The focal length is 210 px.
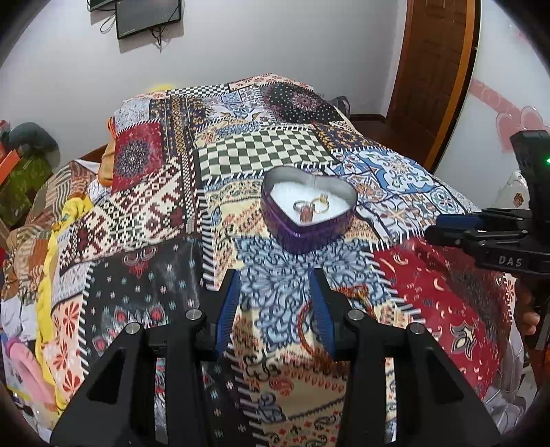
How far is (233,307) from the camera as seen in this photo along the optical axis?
96mm

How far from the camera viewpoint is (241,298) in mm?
152

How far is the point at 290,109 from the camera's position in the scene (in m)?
0.638

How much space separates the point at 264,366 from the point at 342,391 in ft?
0.196

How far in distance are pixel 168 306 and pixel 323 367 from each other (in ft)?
0.441

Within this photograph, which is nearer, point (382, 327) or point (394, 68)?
point (382, 327)

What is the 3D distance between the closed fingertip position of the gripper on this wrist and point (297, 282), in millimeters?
37

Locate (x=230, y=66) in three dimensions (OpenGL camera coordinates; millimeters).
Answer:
(-301, 1040, -1112)

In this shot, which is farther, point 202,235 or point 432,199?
point 432,199

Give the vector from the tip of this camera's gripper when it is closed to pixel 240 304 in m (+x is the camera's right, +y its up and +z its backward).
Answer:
(-0.027, -0.028, -0.019)

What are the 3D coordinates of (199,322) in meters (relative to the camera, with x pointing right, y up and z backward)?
(-0.030, -0.039, -0.072)

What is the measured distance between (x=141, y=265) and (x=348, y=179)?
282mm

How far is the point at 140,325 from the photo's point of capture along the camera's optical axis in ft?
0.211

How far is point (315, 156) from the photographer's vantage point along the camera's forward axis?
31.9cm

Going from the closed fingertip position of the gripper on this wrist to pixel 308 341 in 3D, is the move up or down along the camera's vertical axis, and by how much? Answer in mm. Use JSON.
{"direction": "down", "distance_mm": 49}

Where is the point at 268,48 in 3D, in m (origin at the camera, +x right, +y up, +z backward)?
(-0.049, 1.190, -1.091)

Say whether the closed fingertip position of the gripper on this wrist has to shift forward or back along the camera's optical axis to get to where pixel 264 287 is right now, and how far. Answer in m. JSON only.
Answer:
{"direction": "forward", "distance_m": 0.028}

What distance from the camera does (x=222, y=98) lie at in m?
0.654

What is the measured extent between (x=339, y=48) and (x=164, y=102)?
1511mm

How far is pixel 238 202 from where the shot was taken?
0.232 meters

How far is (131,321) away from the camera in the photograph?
13.5 cm

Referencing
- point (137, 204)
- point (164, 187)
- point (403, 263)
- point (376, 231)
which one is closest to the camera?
point (403, 263)

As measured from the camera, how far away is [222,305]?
0.085m

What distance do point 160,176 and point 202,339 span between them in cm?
25.9

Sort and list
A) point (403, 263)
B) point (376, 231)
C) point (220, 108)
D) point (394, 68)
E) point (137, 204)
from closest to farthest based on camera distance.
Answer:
point (403, 263)
point (376, 231)
point (137, 204)
point (220, 108)
point (394, 68)

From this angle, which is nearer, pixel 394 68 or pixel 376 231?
pixel 376 231

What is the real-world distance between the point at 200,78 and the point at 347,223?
55.92 inches
